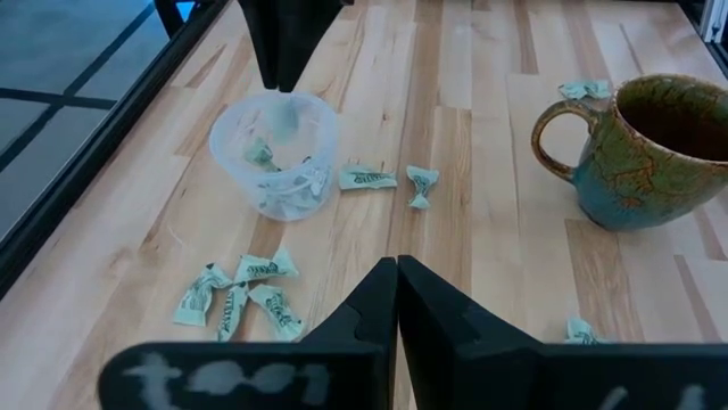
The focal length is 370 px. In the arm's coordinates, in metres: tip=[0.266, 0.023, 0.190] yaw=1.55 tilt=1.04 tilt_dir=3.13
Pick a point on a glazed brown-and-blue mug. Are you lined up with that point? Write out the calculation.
Glazed brown-and-blue mug: pixel (643, 148)
Spot straight below the gripper: below the image
Gap right in the image ≈ 0.183 m
Gap up in the image ≈ 0.141 m
Image right, in the arm's axes = (cos(yaw), sin(yaw)) = (cos(1.55), sin(1.55)) = (0.021, 1.000)
Image up, in the arm's axes = (-sin(yaw), cos(yaw)) = (-1.000, 0.021)
Move = gap right × image right + gap up × image up = 0.183 × (0.021, 1.000) + 0.141 × (-1.000, 0.021) = (-0.137, 0.186) m
Goal = tip + move = (0.266, 0.023) + (-0.137, 0.186) = (0.129, 0.209) m
Distance to move = √((-0.137)² + 0.186²) = 0.231 m
Lined up (within 0.02 m)? 0.231 ≥ 0.02, so no
